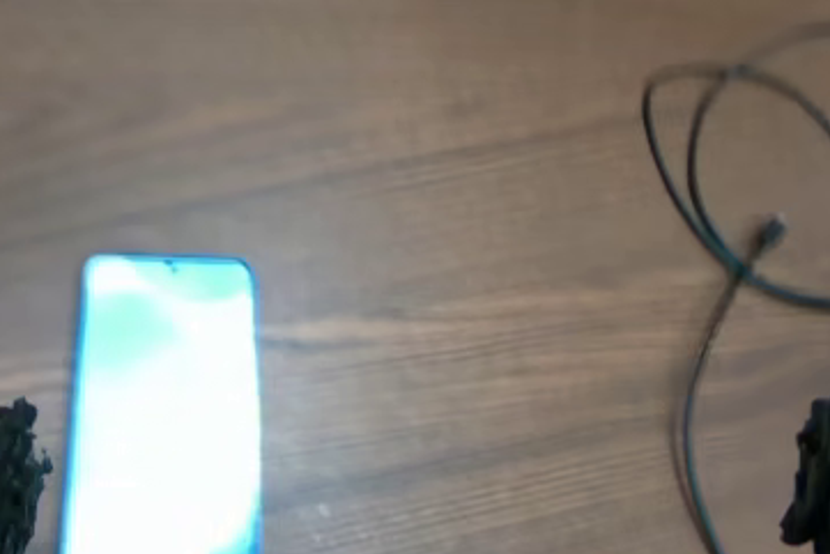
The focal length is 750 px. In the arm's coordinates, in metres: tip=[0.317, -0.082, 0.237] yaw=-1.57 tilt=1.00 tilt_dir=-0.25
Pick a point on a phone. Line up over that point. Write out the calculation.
Phone: at (159, 509)
Spot straight below the gripper: (169, 538)
Offset right in the picture ≈ -0.006 m
Offset up in the picture ≈ 0.010 m
Picture right, in the arm's axes = (cos(yaw), sin(yaw)) = (cos(-1.57), sin(-1.57)) = (0.001, -1.000)
Picture up, in the arm's axes = (-sin(yaw), cos(yaw)) = (1.000, 0.001)
Move = offset right × picture right + offset up × picture up = -0.006 × (0.001, -1.000) + 0.010 × (1.000, 0.001) = (0.010, 0.006) m
Goal = tip + move = (0.317, -0.082) + (0.010, 0.006) = (0.327, -0.076) m
Length of the move = √(0.010² + 0.006²) = 0.012 m
Lined up already (within 0.02 m)? 0.012 < 0.02, so yes
